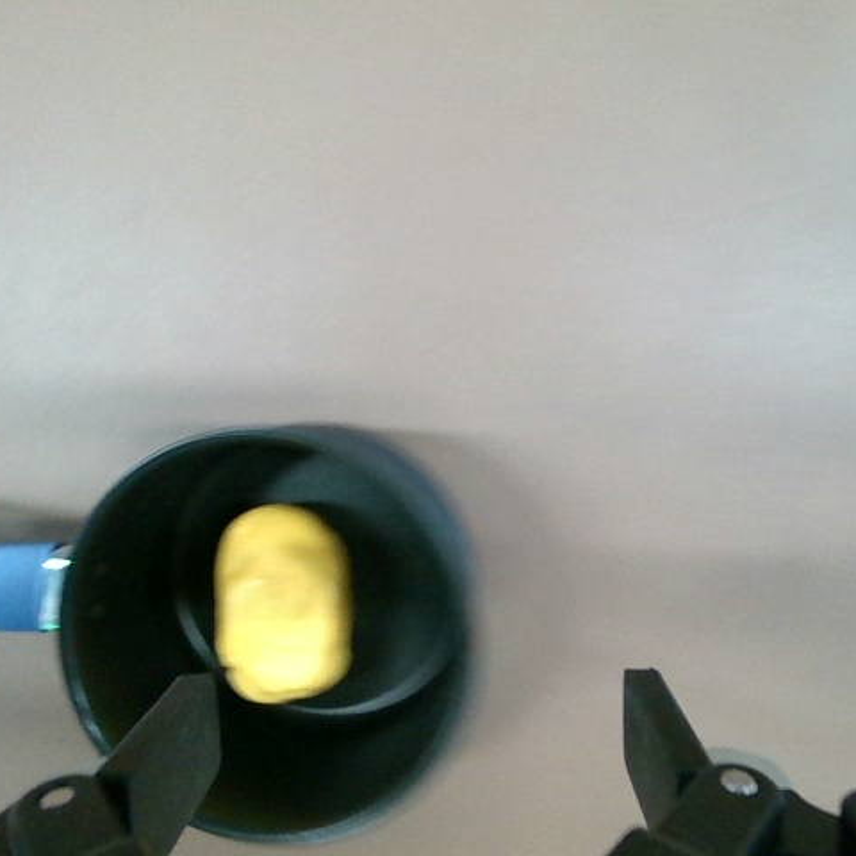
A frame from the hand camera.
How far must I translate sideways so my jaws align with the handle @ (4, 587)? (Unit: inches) Left by 6.8 in.
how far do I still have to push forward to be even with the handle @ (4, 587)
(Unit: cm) ~10.8 cm.
